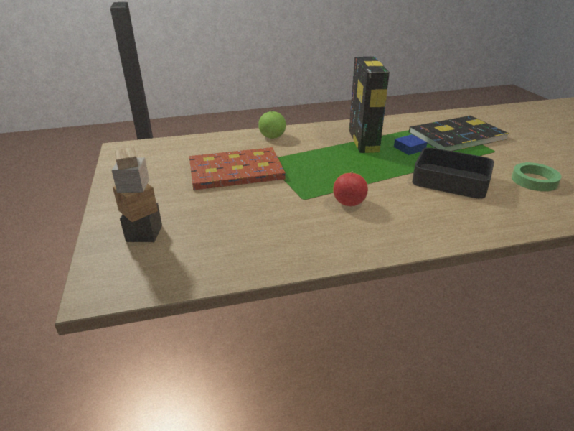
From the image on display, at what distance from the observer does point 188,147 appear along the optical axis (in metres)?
1.24

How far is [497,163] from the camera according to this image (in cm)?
114.3

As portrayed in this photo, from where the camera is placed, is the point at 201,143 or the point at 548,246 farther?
the point at 201,143

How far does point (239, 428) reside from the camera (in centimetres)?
150.2

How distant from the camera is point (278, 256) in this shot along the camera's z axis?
2.709 feet

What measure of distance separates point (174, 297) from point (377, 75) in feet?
2.38

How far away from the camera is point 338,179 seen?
952 mm

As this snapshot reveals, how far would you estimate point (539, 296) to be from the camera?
2030 mm

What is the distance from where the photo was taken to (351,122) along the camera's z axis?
1.29 meters

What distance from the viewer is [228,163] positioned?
1109 millimetres

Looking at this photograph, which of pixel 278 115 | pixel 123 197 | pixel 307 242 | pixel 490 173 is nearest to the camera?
pixel 123 197

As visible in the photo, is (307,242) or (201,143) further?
(201,143)

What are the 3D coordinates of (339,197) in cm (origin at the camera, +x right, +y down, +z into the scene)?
(11.3, -3.8, 94.5)

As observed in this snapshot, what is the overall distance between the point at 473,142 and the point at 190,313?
136.3 centimetres

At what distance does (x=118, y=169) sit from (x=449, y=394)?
1.43 metres

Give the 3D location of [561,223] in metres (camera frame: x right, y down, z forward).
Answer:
(0.574, 0.016, 0.912)

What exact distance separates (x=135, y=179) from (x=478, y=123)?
103.0cm

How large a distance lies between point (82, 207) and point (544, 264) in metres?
2.64

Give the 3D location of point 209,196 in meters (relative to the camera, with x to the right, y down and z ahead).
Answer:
(-0.179, -0.044, 1.010)

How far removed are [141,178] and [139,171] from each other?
17mm

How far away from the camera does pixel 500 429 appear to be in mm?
1495

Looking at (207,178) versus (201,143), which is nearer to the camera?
(207,178)

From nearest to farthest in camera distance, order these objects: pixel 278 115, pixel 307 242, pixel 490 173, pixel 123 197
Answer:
pixel 123 197
pixel 307 242
pixel 490 173
pixel 278 115
